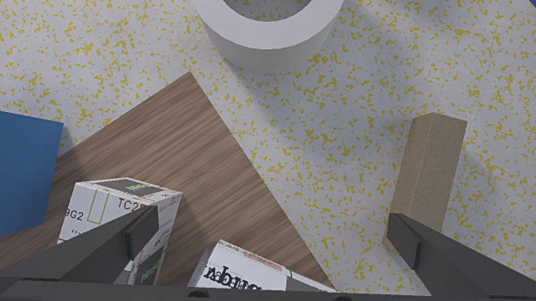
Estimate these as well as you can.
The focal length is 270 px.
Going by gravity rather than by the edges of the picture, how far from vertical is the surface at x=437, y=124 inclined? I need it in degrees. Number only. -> 90
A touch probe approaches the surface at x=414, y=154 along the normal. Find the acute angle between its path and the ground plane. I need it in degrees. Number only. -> 0
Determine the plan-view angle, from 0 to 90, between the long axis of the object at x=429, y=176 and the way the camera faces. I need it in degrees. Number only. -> 20
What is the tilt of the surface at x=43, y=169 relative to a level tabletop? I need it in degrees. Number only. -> 90
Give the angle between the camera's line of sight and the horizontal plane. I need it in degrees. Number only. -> 87
